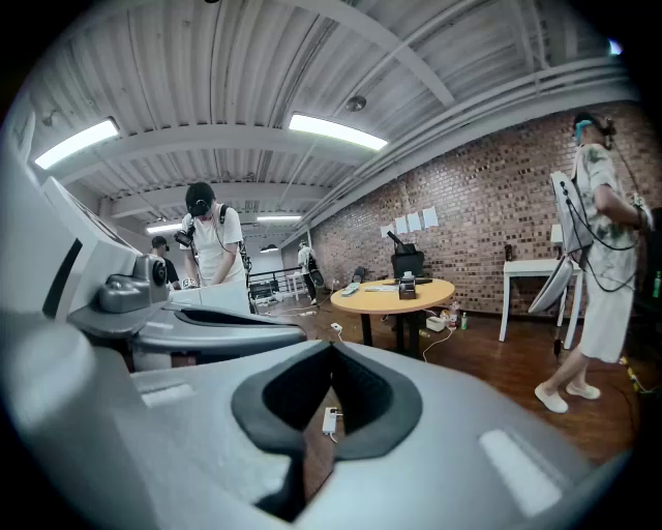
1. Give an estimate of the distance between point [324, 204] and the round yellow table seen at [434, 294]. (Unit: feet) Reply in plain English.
Straight-line distance, point [324, 204] to the round yellow table seen at [434, 294]: 12.2 ft.
